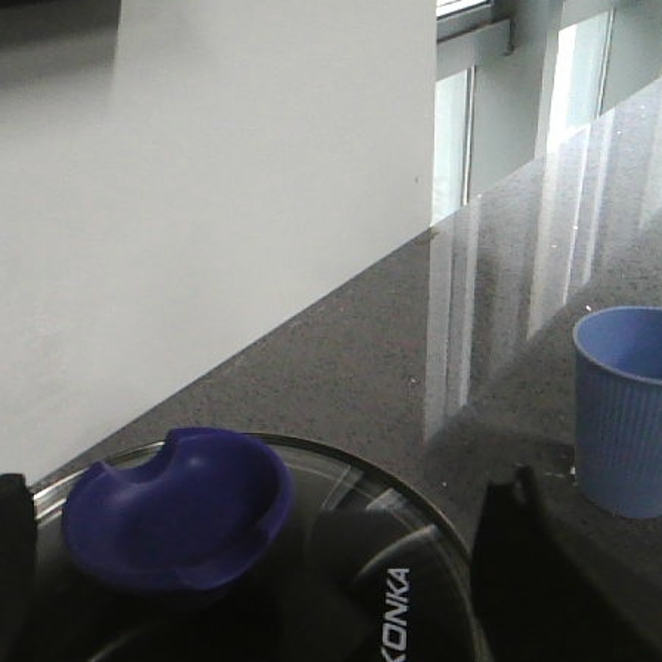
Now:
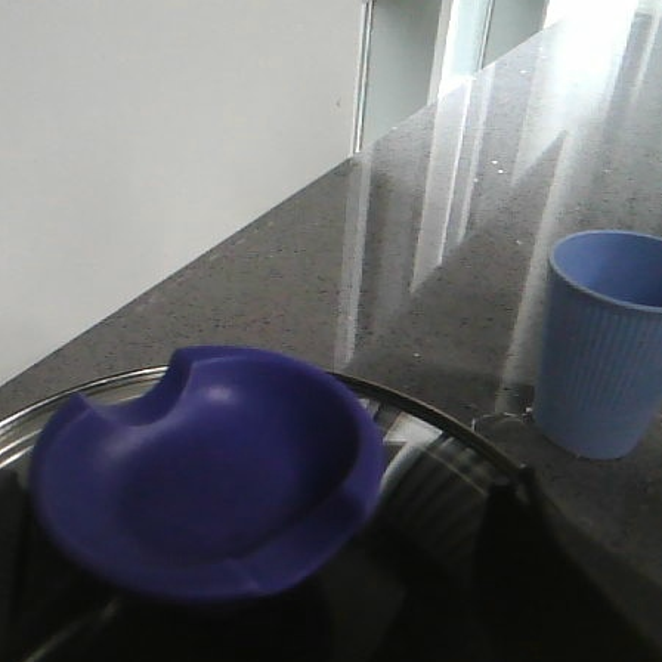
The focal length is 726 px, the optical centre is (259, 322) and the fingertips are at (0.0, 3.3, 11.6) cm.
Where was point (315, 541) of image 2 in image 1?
[237, 559]
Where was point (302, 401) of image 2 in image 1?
[249, 469]
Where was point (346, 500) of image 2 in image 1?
[258, 532]
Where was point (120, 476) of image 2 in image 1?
[121, 516]
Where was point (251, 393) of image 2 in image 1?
[218, 462]
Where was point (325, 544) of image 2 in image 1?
[244, 561]
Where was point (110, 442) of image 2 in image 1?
[118, 494]
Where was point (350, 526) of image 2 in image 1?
[259, 549]
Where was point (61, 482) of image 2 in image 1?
[81, 520]
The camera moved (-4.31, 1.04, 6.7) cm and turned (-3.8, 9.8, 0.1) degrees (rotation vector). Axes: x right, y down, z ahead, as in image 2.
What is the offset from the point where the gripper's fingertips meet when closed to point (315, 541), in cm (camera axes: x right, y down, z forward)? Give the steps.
Match in image 1: (237, 559)
Lens distortion: small
With the camera's turn undone = (237, 559) rotated by (3.8, -9.8, -0.1) degrees = (113, 511)
Disparity in x = 113 - 315 = -202 px
Pixels from centre = 113 - 259 = -146 px
Depth = (focal length * move right - pixels from centre * move ahead) / disparity = (726 * (-4.31) - (-146) * 6.7) / (-202) = (-3129.06 - (-978.2)) / (-202) = -2150.86 / (-202) = 10.6 cm
Right of the camera = (x - centre x) * depth / focal length = (315 - 259) * 10.6 / 726 = 0.8 cm
Down from the camera = (y - centre y) * depth / focal length = (541 - 322) * 10.6 / 726 = 3.2 cm
Offset = (right, down, depth) - fingertips = (0.8, 3.2, 10.6) - (0.0, 3.3, 11.6) = (0.8, -0.1, -1.0) cm
Between the fingers? yes
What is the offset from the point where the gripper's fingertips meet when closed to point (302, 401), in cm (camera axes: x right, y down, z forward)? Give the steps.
Match in image 1: (249, 469)
Lens distortion: small
With the camera's turn undone = (249, 469) rotated by (3.8, -9.8, -0.1) degrees = (124, 422)
Disparity in x = 124 - 302 = -178 px
Pixels from centre = 124 - 259 = -135 px
Depth = (focal length * move right - pixels from centre * move ahead) / disparity = (726 * (-4.31) - (-135) * 6.7) / (-178) = (-3129.06 - (-904.5)) / (-178) = -2224.56 / (-178) = 12.5 cm
Right of the camera = (x - centre x) * depth / focal length = (302 - 259) * 12.5 / 726 = 0.7 cm
Down from the camera = (y - centre y) * depth / focal length = (401 - 322) * 12.5 / 726 = 1.4 cm
Offset = (right, down, depth) - fingertips = (0.7, 1.4, 12.5) - (0.0, 3.3, 11.6) = (0.7, -1.9, 0.9) cm
Between the fingers? maybe
